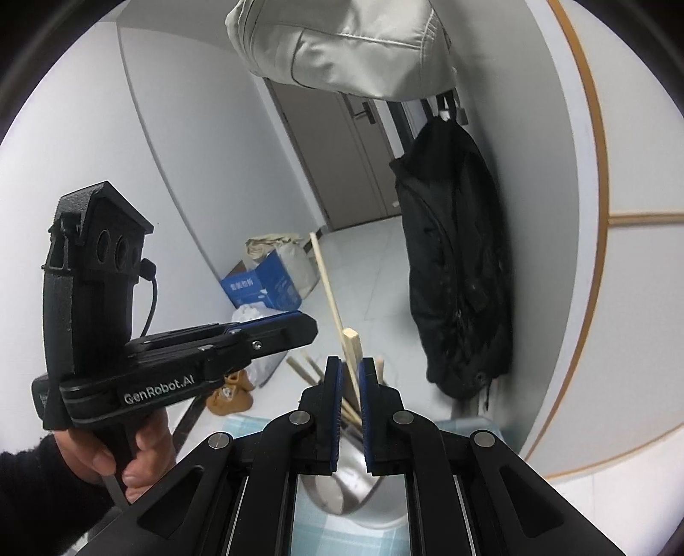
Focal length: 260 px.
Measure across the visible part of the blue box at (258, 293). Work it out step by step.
Real span ≈ 35.4 cm
Edges: (235, 307), (289, 277)
Span in the image = √((289 - 235)² + (307 - 277)²) = 62 px
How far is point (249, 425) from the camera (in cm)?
40.4
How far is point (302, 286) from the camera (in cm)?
162.3
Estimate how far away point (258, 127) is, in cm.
179.3
